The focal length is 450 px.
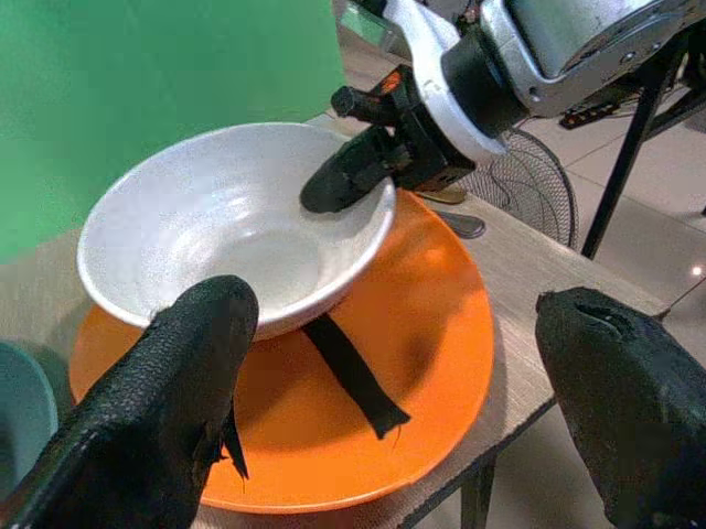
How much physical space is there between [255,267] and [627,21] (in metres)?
0.221

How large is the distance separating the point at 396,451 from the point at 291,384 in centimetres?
6.8

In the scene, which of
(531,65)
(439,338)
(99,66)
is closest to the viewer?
(531,65)

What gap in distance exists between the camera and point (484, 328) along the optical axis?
0.237 meters

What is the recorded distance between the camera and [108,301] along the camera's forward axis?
0.210m

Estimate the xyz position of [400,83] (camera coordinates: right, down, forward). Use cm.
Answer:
(2.0, -8.4, 21.0)

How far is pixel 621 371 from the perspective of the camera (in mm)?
72

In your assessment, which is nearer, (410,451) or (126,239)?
(410,451)

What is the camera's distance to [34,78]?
31.4cm

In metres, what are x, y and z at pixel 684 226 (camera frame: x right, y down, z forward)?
(0.802, -0.093, 1.103)

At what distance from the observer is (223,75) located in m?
0.385

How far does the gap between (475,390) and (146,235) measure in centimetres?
20.8

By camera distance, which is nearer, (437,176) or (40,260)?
(437,176)

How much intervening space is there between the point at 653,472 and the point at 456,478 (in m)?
0.153

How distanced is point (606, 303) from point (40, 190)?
401 mm

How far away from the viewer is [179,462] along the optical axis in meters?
0.066

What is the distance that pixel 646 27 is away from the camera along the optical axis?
157mm

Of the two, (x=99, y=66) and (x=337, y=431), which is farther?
(x=99, y=66)

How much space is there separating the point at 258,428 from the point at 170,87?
0.285 m

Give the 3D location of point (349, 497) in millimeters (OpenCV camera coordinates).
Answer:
(-4, 97, 186)

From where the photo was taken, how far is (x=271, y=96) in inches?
16.59

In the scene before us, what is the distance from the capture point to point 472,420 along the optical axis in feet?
0.675

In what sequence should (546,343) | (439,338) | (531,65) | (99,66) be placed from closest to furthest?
(546,343)
(531,65)
(439,338)
(99,66)
